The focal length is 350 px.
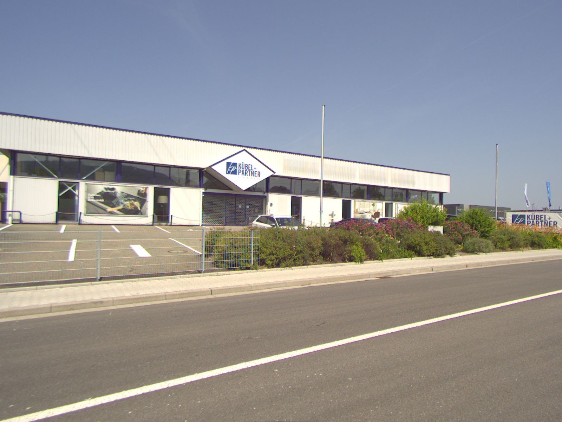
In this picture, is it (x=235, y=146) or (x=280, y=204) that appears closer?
(x=235, y=146)

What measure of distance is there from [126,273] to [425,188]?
39090mm

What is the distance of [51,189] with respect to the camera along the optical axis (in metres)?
22.7

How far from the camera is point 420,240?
1393 centimetres

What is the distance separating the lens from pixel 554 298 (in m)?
6.87

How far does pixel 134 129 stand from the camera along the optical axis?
24786mm

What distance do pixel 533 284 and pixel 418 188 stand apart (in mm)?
35297

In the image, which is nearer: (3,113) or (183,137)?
(3,113)

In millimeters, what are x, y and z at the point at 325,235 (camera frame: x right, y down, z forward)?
(1509, 802, 11722)

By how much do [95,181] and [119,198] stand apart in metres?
1.83

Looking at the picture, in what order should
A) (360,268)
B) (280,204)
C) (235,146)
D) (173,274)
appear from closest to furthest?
1. (173,274)
2. (360,268)
3. (235,146)
4. (280,204)

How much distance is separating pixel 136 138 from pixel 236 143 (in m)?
7.67

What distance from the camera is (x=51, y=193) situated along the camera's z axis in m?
22.7

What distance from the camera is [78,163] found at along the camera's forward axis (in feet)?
90.2

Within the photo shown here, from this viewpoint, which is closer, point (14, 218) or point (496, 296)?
point (496, 296)

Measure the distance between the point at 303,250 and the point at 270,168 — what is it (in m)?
18.7

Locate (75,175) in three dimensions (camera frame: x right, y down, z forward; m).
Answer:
(-16.20, -2.66, 27.29)

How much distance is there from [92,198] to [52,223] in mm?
3198

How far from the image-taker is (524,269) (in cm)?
1138

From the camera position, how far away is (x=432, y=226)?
1718 cm

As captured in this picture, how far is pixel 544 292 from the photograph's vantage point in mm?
7587

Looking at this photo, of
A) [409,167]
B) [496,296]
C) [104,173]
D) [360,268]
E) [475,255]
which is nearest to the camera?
[496,296]

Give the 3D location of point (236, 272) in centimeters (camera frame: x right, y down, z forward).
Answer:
(-121, 163, 952)
